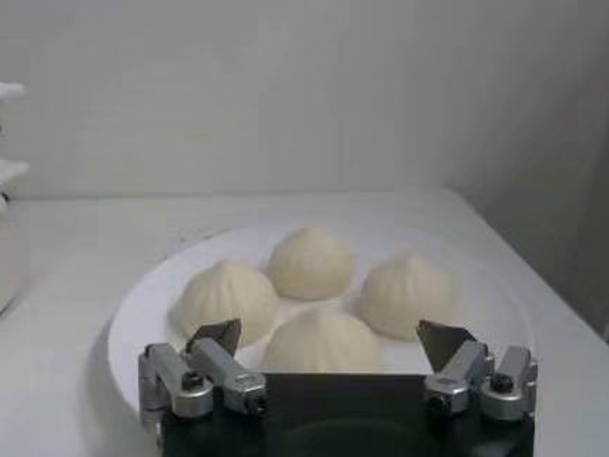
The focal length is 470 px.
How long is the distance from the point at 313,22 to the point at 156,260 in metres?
0.36

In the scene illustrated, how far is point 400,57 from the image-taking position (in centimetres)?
63.7

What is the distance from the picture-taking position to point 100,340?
0.38 metres

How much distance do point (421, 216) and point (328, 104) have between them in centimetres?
20.2

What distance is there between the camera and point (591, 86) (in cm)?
67.1

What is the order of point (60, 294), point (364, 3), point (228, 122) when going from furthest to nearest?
1. point (228, 122)
2. point (364, 3)
3. point (60, 294)

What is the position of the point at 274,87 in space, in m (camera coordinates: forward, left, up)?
(0.645, 0.041, 0.192)

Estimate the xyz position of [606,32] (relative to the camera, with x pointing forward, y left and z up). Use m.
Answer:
(0.638, -0.416, 0.270)

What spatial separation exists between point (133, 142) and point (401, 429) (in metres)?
0.62

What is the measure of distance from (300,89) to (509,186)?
361 millimetres

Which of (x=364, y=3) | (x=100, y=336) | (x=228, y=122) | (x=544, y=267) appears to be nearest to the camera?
(x=100, y=336)

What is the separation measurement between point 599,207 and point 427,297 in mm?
576

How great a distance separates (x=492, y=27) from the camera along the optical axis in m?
0.63

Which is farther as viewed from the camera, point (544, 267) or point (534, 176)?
point (544, 267)

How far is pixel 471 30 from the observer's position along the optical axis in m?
0.63

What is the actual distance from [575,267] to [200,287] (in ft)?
2.33

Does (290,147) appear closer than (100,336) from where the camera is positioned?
No

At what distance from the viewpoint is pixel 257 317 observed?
35.9 cm

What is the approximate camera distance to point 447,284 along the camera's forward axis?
36.5 cm

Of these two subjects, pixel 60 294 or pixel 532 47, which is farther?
pixel 532 47

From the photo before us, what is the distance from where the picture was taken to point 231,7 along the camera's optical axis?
0.60 metres

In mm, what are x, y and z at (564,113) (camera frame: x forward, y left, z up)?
(686, -382, 169)

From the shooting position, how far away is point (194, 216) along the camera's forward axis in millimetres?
606
